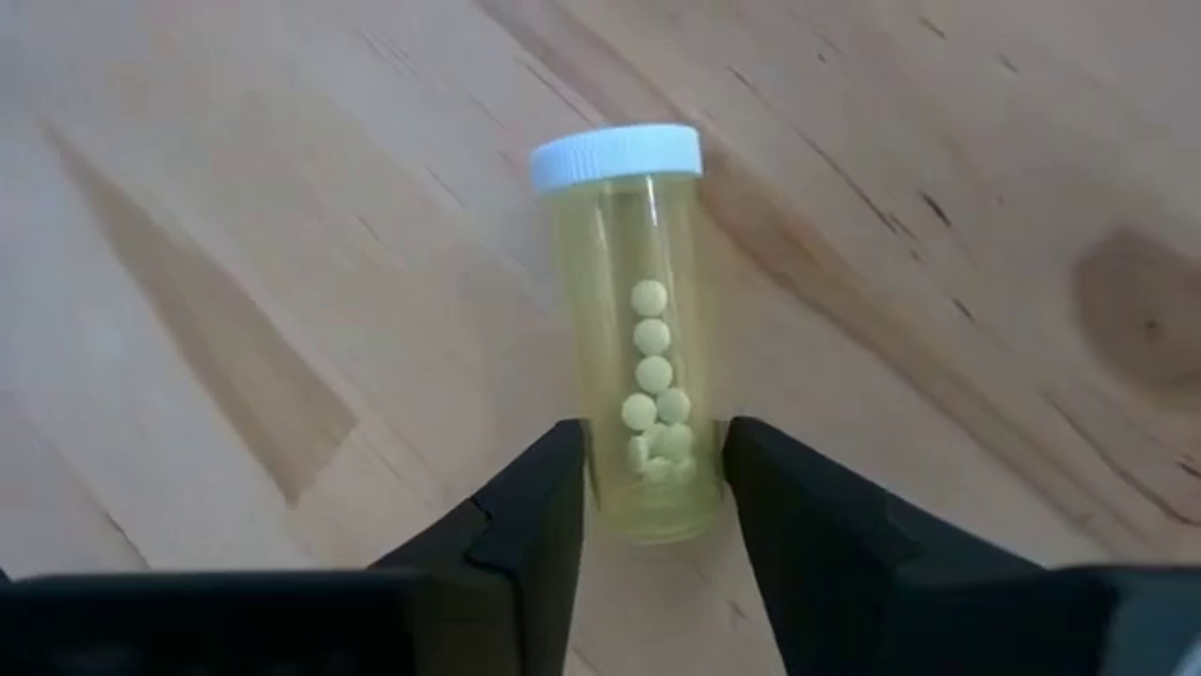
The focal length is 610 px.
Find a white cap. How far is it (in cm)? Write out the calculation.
Position in the image: (618, 158)
Endpoints: (529, 164), (701, 145)
Apparent span = √((701 - 529)² + (164 - 145)²) = 173 px
True span ≈ 2.5 cm
Distance from the camera = focal length × true span / apparent span = 610 × 2.5 / 173 = 8.8 cm
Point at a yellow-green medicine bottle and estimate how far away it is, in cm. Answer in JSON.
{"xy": [648, 357], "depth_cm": 8.8}
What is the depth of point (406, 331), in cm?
10.9
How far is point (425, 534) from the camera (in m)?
0.07
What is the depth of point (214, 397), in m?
0.12
